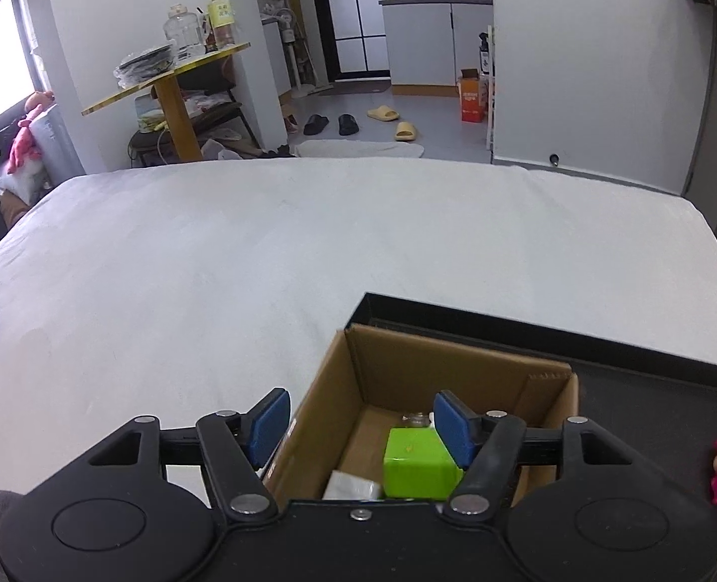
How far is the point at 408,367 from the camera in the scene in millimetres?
246

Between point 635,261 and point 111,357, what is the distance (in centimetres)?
67.9

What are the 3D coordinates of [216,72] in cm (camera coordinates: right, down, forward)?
(-61.7, -95.7, 135.0)

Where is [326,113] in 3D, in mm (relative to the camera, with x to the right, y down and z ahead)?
(-215, -1184, 2300)

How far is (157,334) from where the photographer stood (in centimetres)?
41.2

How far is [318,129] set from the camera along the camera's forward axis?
205.5 cm

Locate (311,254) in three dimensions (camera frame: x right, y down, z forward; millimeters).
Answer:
(-60, -47, 479)

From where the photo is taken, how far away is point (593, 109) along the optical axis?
114.7cm

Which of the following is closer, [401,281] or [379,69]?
[401,281]

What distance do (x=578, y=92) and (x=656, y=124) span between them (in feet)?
1.18

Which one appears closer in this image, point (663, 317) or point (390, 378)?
point (390, 378)

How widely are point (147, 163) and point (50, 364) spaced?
51.70 inches

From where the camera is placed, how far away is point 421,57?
7.295 ft

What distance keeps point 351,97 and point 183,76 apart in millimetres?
1418

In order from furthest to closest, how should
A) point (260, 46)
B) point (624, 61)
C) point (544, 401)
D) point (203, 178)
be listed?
point (260, 46) → point (624, 61) → point (203, 178) → point (544, 401)

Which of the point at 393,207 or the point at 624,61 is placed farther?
the point at 624,61

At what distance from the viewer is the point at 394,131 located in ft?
6.22

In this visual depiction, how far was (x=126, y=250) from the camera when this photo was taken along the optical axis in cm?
58.1

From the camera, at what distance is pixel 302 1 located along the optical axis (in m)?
2.45

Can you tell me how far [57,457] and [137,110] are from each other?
1.70 m

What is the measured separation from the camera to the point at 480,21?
73.64 inches

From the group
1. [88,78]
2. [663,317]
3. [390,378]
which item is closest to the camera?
[390,378]

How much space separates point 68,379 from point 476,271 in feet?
1.77
